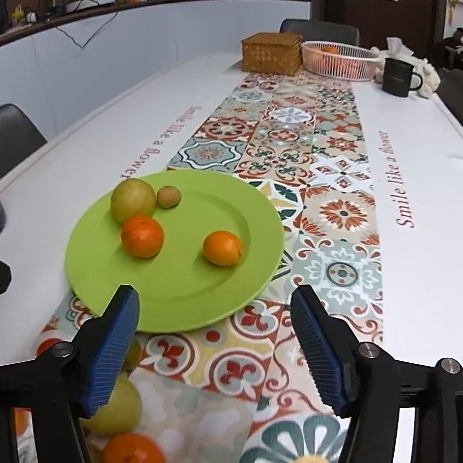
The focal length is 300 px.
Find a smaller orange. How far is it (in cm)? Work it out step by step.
Pixel: (222, 248)
Edges: (202, 248), (242, 248)
Apparent size = 242 - 202 = 40 px
Real size ≈ 3.5 cm
Distance = focal length × real size / apparent size = 300 × 3.5 / 40 = 26.2 cm
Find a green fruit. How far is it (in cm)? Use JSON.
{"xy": [118, 417], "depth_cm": 14.9}
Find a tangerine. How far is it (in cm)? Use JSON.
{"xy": [132, 459], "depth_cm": 12.6}
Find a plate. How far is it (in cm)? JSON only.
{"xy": [184, 292], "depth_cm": 25.5}
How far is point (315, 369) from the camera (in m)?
0.084
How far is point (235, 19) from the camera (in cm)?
162.2
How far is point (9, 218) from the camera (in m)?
0.358
